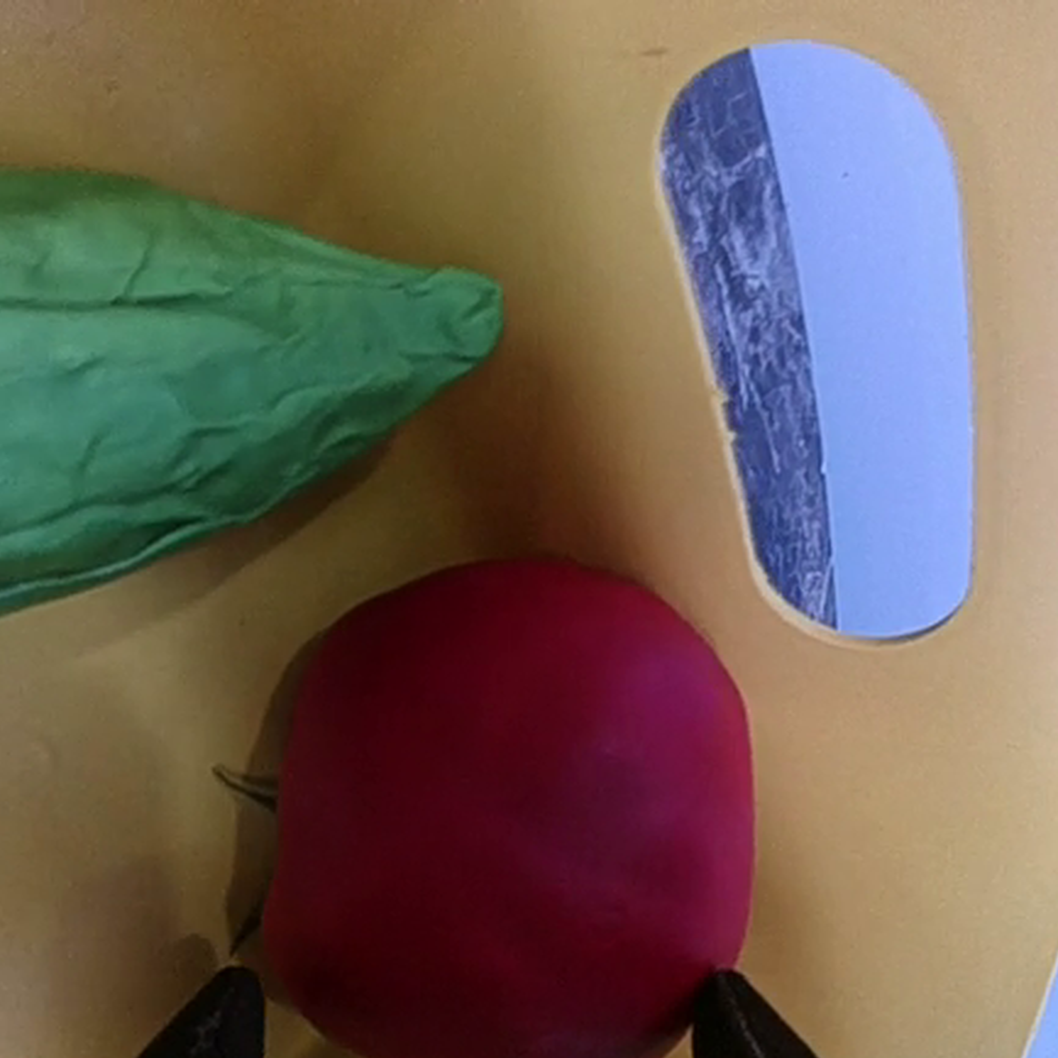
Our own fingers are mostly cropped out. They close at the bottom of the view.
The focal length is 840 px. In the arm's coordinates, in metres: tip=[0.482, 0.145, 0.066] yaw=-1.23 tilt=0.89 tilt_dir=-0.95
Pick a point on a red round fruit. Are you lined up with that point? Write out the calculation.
Red round fruit: pixel (511, 885)
Where the gripper would land, going straight down: (479, 1013)
Gap right in the image ≈ 0.002 m
Gap up in the image ≈ 0.020 m
Image right, in the arm's axes = (cos(yaw), sin(yaw)) = (cos(-1.23), sin(-1.23)) = (0.334, -0.942)
Image up, in the arm's axes = (-sin(yaw), cos(yaw)) = (0.942, 0.334)
Move = gap right × image right + gap up × image up = 0.002 × (0.334, -0.942) + 0.020 × (0.942, 0.334) = (0.020, 0.005) m
Target = tip + move = (0.482, 0.145) + (0.020, 0.005) = (0.502, 0.150) m
Distance to move = √(0.020² + 0.005²) = 0.021 m
Lined up (within 0.02 m)? 0.021 ≥ 0.02, so no
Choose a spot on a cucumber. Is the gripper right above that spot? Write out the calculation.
Cucumber: pixel (6, 384)
Where the gripper would land, going straight down: (479, 1013)
Gap right in the image ≈ -0.041 m
Gap up in the image ≈ 0.074 m
Image right, in the arm's axes = (cos(yaw), sin(yaw)) = (cos(-1.23), sin(-1.23)) = (0.334, -0.942)
Image up, in the arm's axes = (-sin(yaw), cos(yaw)) = (0.942, 0.334)
Move = gap right × image right + gap up × image up = -0.041 × (0.334, -0.942) + 0.074 × (0.942, 0.334) = (0.056, 0.063) m
Target = tip + move = (0.482, 0.145) + (0.056, 0.063) = (0.538, 0.208) m
Distance to move = √(0.056² + 0.063²) = 0.084 m
Lined up (within 0.02 m)? 0.084 ≥ 0.02, so no
